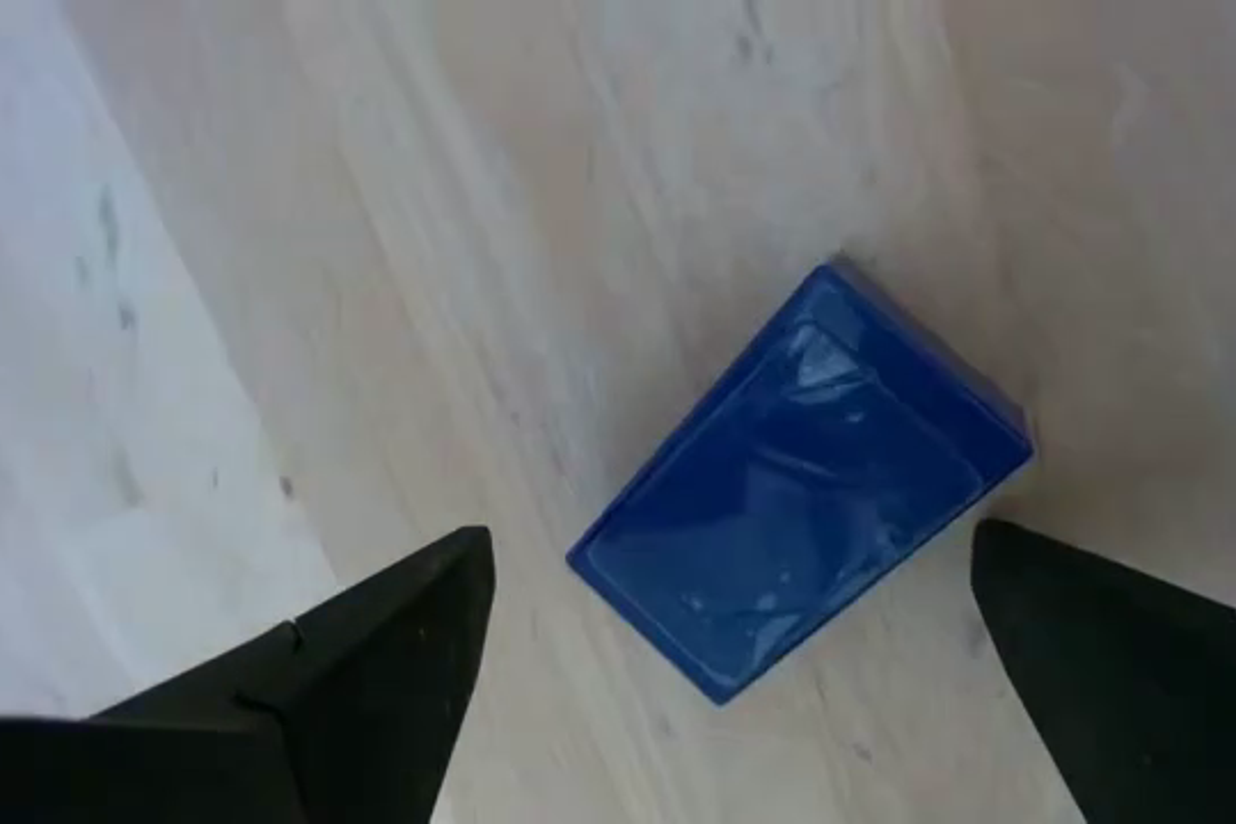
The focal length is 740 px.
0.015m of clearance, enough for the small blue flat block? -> no
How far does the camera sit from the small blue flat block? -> 0.089m.
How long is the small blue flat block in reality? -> Around 0.055m long.
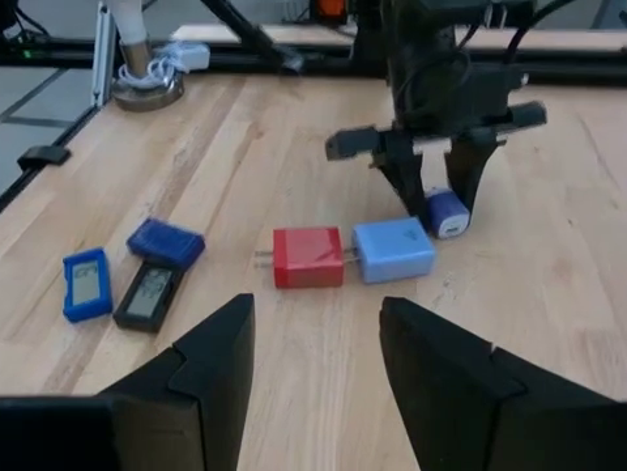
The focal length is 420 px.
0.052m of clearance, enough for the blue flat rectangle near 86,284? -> yes
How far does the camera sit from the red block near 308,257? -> 0.333m.
